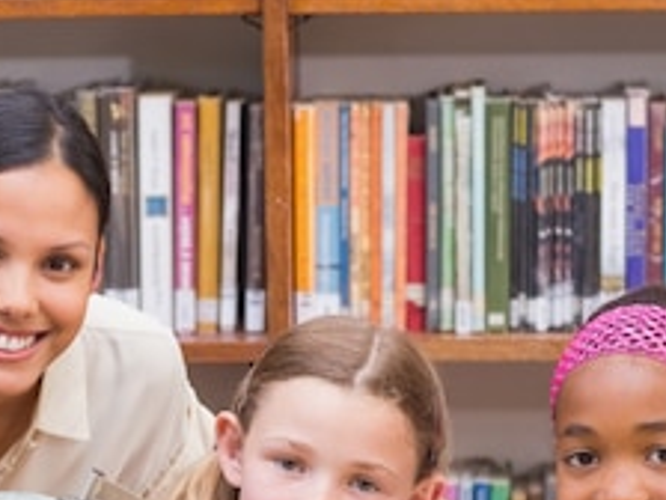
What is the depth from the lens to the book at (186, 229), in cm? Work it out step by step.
Edge pixels: (186, 99), (184, 334)
Physical size across the line of sight ≈ 35.9 cm
Apparent size = √((186 - 184)² + (334 - 99)²) = 235 px
Focal length ≈ 2690 px
Depth = focal length × physical size / apparent size = 2690 × 35.9 / 235 = 410.9 cm
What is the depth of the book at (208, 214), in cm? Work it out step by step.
Edge pixels: (210, 94), (208, 333)
Physical size across the line of sight ≈ 36.3 cm
Apparent size = √((210 - 208)² + (333 - 94)²) = 239 px
Depth = focal length × physical size / apparent size = 2690 × 36.3 / 239 = 408.6 cm
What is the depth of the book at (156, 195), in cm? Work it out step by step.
Edge pixels: (155, 91), (155, 318)
Physical size across the line of sight ≈ 34.5 cm
Apparent size = 318 - 91 = 227 px
Depth = focal length × physical size / apparent size = 2690 × 34.5 / 227 = 408.8 cm
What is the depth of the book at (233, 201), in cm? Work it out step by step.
Edge pixels: (233, 97), (229, 334)
Physical size across the line of sight ≈ 36.1 cm
Apparent size = √((233 - 229)² + (334 - 97)²) = 237 px
Depth = focal length × physical size / apparent size = 2690 × 36.1 / 237 = 409.7 cm
